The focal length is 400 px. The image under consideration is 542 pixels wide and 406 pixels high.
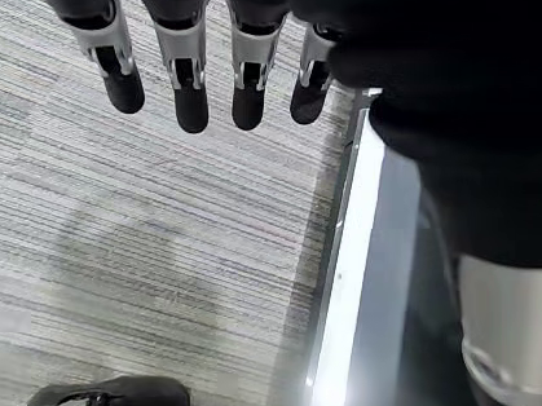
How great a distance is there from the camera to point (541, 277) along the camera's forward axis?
0.065 meters

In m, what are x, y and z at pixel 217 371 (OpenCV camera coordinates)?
(-0.067, 0.211, 0.512)

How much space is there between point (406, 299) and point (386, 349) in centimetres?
6.1

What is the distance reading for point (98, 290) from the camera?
485 mm

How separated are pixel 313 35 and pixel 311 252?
47.0cm

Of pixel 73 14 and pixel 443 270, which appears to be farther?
pixel 443 270

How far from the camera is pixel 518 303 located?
69mm

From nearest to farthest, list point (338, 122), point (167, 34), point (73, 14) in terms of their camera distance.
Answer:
point (73, 14)
point (167, 34)
point (338, 122)

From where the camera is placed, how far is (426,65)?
0.057 m

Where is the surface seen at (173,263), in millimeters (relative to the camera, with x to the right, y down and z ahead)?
(-126, 78, 521)

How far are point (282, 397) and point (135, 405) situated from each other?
0.188 metres

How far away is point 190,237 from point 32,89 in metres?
0.281

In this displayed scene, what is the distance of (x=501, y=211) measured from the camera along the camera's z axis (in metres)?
0.063

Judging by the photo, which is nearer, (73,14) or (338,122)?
(73,14)

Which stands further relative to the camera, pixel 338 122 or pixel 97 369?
pixel 338 122

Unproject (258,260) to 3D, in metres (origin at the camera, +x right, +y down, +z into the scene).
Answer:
(-0.019, 0.079, 0.560)

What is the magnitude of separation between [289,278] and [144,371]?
0.717 ft

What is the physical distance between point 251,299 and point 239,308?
20 mm

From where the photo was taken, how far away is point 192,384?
49.9 cm

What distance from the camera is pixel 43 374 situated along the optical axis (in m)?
0.450

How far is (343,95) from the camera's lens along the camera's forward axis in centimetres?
67.6

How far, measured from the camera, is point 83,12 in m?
0.097

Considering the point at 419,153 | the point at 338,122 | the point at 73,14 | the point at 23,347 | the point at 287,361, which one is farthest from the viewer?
the point at 338,122
